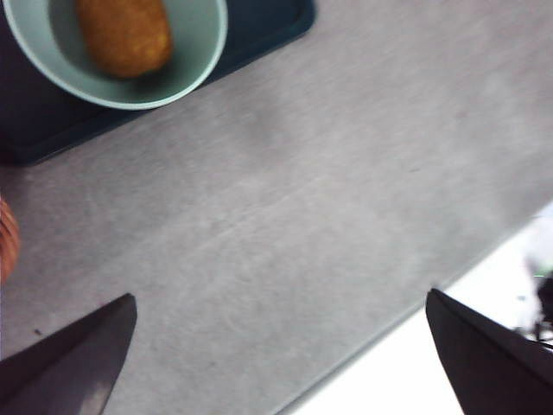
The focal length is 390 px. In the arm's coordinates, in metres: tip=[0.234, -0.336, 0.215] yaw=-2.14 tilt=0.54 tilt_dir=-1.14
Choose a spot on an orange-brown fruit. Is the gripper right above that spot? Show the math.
Orange-brown fruit: at (124, 35)
Going straight down, the gripper lands at: (210, 267)
Gap right in the image ≈ -0.060 m
Gap up in the image ≈ 0.148 m
Image right, in the arm's axes = (cos(yaw), sin(yaw)) = (cos(-2.14), sin(-2.14)) = (-0.539, -0.842)
Image up, in the arm's axes = (-sin(yaw), cos(yaw)) = (0.842, -0.539)
Move = gap right × image right + gap up × image up = -0.060 × (-0.539, -0.842) + 0.148 × (0.842, -0.539) = (0.157, -0.029) m
New position = tip + move = (0.234, -0.336) + (0.157, -0.029) = (0.391, -0.365) m
Distance to move = √(0.157² + (-0.029)²) = 0.160 m
Lined up (within 0.02 m)? 0.160 ≥ 0.02, so no
